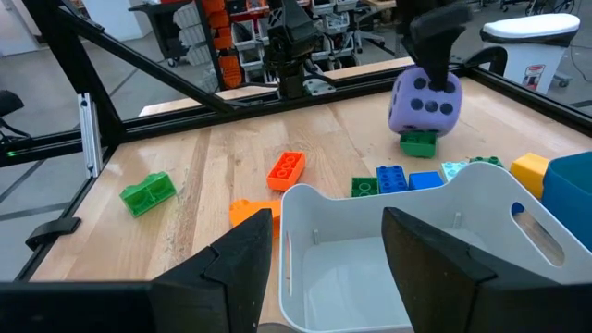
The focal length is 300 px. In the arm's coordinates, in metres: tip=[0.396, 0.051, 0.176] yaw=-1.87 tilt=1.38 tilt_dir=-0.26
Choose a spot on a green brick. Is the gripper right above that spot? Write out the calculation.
Green brick: at (418, 142)
Where the gripper would land: below the image
Offset right in the image ≈ 0.132 m
Offset up in the image ≈ 0.286 m
Image right, in the arm's axes = (cos(yaw), sin(yaw)) = (cos(-1.87), sin(-1.87)) = (-0.295, -0.956)
Image up, in the arm's axes = (-sin(yaw), cos(yaw)) = (0.956, -0.295)
Move = offset right × image right + offset up × image up = 0.132 × (-0.295, -0.956) + 0.286 × (0.956, -0.295) = (0.234, -0.211) m
Target = tip + move = (0.396, 0.051) + (0.234, -0.211) = (0.630, -0.160) m
Distance to move = √(0.234² + (-0.211)²) = 0.315 m
Lined up (within 0.02 m)? 0.315 ≥ 0.02, so no
